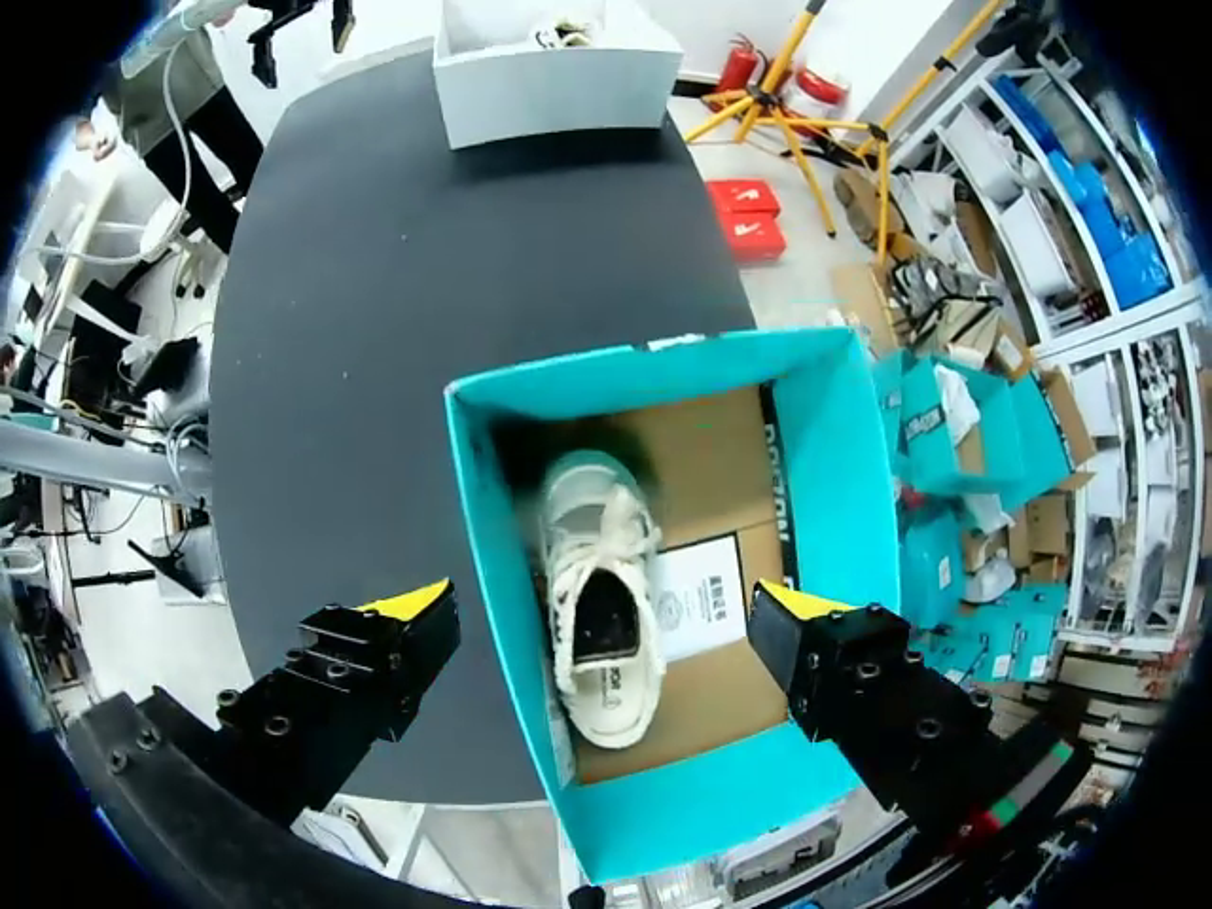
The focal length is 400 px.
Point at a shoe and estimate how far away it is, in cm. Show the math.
Position in the image: (578, 523)
Edge pixels: (545, 606), (651, 594)
Size in pixels = sqrt((651 - 545)**2 + (606 - 594)**2) = 107 px
True size ~ 7.6 cm
Depth = focal length * true size / size in pixels = 400 * 7.6 / 107 = 28.4 cm
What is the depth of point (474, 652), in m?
0.334
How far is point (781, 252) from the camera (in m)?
1.270
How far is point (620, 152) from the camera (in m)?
0.416
